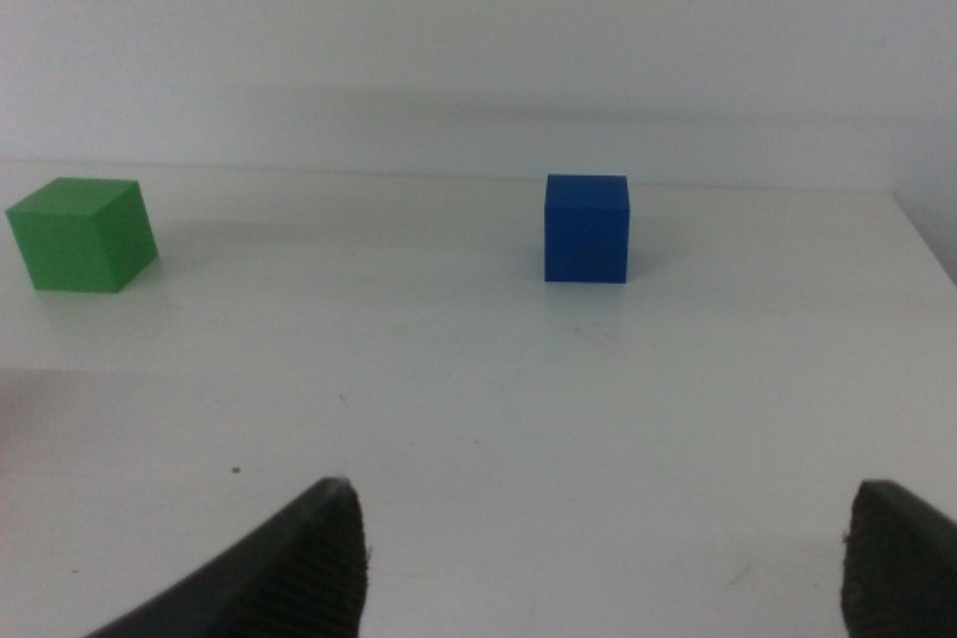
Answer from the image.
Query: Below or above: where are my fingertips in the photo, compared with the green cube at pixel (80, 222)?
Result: Below.
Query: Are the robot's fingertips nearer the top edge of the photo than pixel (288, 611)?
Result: Yes.
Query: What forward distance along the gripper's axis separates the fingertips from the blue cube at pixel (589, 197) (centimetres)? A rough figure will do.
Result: Around 37 cm.
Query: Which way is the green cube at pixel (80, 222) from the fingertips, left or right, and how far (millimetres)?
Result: Left 280 mm.
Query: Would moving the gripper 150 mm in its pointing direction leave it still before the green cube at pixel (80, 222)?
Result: Yes.
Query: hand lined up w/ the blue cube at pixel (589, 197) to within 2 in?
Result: Yes.
